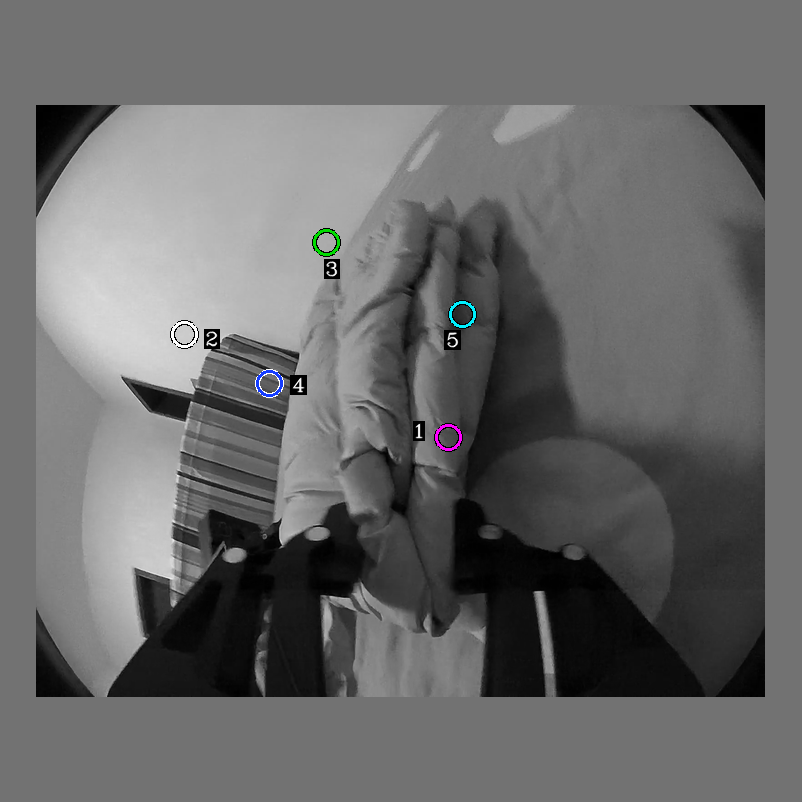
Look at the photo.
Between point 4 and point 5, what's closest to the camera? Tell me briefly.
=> Of point 4 and point 5, the one in front from the camera's view is point 5.
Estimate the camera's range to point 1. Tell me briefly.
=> The camera is separated from point 1 by 10.1 cm.
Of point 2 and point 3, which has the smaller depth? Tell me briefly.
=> Checking point 2 against point 3, the one with less depth is point 3.
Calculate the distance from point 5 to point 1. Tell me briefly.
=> The vector from point 5 to point 1 has a length of 6.8 cm.
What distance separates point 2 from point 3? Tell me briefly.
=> The straight-line distance between point 2 and point 3 is 92.2 cm.
